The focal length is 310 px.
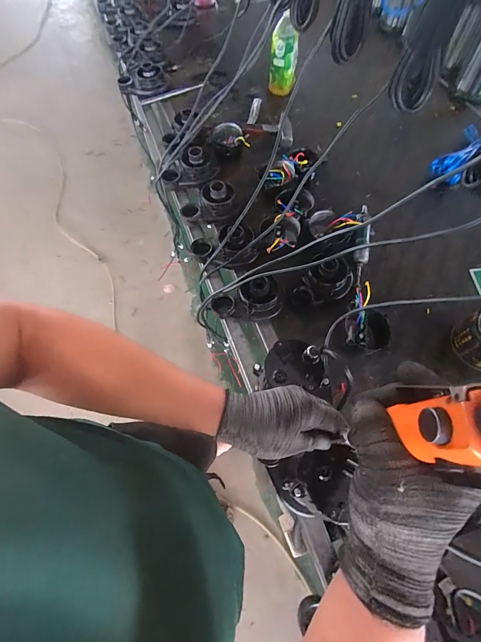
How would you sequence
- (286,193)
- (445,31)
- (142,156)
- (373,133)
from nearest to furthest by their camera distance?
1. (445,31)
2. (286,193)
3. (373,133)
4. (142,156)

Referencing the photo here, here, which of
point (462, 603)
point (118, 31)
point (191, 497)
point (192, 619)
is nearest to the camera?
point (192, 619)

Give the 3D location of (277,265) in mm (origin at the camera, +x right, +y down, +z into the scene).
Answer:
(79, -120, 672)

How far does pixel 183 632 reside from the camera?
236mm

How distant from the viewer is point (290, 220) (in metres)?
0.770

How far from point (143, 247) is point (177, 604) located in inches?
70.08

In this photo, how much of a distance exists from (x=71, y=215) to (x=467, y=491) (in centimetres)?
213.7

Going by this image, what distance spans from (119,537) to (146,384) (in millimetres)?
152

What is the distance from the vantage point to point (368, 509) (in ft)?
0.669

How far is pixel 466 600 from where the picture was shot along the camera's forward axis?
1.655 ft

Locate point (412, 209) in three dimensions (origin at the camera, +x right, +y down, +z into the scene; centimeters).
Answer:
(50.6, -32.7, 91.8)

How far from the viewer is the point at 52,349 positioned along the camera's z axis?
320 mm

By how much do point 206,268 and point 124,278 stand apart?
1093mm

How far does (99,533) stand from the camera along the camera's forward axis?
0.219 meters

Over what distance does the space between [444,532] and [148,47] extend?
1.467m

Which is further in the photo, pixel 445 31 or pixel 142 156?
pixel 142 156

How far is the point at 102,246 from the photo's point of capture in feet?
5.929

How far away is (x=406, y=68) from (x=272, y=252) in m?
0.367

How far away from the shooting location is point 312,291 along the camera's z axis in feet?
2.369

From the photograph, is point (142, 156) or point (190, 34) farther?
point (142, 156)

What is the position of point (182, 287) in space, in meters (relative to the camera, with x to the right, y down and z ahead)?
(-0.304, -0.176, 1.651)

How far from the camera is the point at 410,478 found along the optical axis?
7.62 inches

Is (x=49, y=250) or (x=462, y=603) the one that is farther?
(x=49, y=250)
